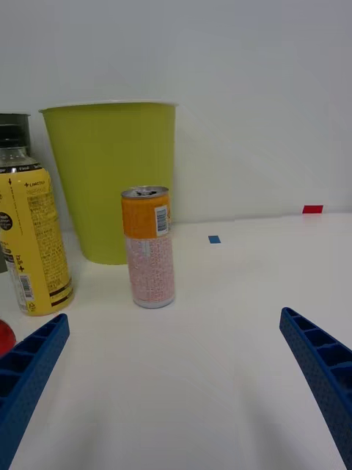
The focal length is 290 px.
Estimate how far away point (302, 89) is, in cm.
53.7
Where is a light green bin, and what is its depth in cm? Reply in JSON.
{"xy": [112, 175], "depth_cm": 38.8}
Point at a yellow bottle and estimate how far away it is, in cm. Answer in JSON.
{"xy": [30, 243], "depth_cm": 29.7}
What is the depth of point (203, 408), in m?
0.214
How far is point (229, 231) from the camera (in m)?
0.556
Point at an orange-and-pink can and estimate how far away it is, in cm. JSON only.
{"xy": [148, 245], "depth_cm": 30.0}
